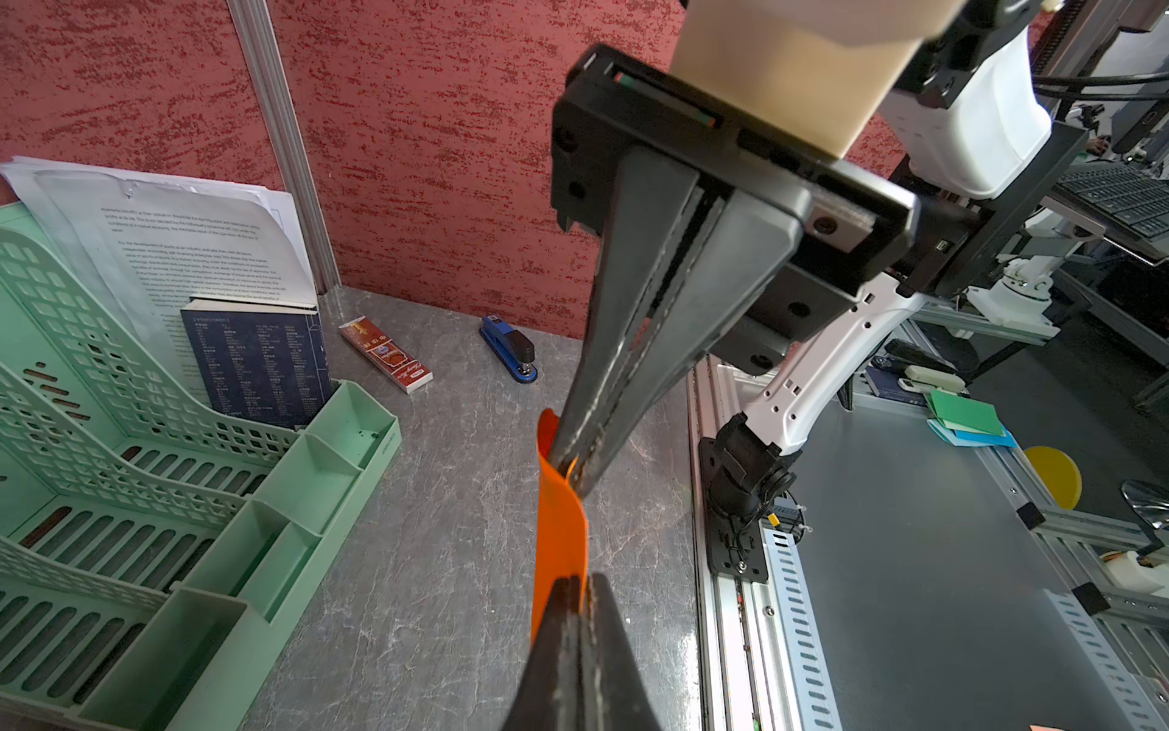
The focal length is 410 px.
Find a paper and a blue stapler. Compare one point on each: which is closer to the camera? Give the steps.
Paper: pixel (160, 245), depth ≈ 42.8 cm
Blue stapler: pixel (505, 339), depth ≈ 70.7 cm
Depths: 42.8 < 70.7
Closer: paper
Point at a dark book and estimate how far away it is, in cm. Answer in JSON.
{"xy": [257, 343], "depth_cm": 46.6}
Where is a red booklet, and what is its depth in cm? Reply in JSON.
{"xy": [363, 333], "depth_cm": 70.9}
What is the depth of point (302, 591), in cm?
41.0
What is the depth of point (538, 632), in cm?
7.6
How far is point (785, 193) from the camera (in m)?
0.102
